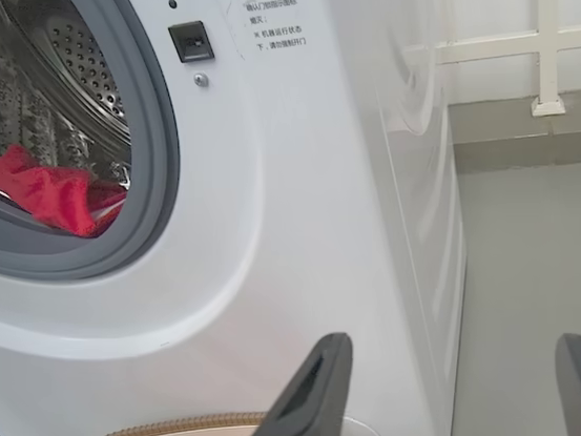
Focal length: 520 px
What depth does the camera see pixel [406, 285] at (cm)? 37.7 centimeters from the camera.
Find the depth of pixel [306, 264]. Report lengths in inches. The camera is 14.7 inches from pixel [306, 264].
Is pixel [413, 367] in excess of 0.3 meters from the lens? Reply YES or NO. YES
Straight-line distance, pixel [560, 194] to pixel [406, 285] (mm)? Estimated: 622 millimeters.
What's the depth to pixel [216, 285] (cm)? It's 42.8 centimeters away.
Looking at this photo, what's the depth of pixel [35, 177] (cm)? Depth: 53.5 centimeters.
